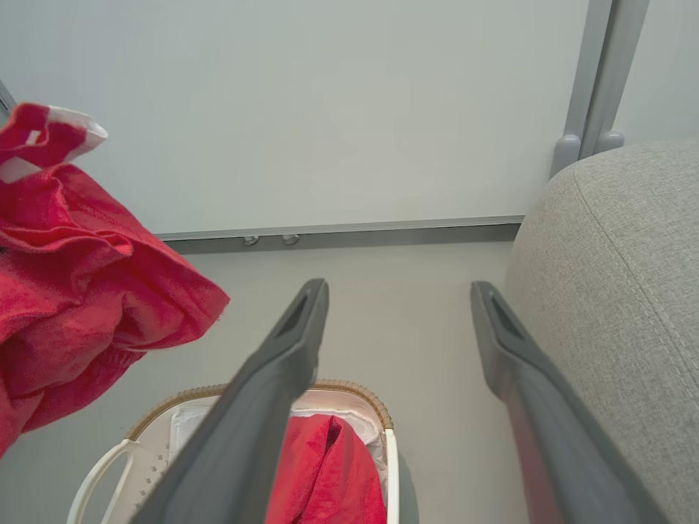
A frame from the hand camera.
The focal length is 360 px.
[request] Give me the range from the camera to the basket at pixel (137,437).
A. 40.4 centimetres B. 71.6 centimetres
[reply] A
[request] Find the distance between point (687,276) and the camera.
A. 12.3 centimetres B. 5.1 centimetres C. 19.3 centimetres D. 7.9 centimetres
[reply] C
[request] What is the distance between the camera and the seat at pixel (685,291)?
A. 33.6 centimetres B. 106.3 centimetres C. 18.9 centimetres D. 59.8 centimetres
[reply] C
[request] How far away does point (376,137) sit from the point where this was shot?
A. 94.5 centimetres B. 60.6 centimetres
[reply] B
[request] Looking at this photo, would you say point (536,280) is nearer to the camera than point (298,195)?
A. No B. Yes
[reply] B
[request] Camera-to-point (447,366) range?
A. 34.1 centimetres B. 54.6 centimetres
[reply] B
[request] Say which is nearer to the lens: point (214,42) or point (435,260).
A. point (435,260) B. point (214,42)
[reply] B
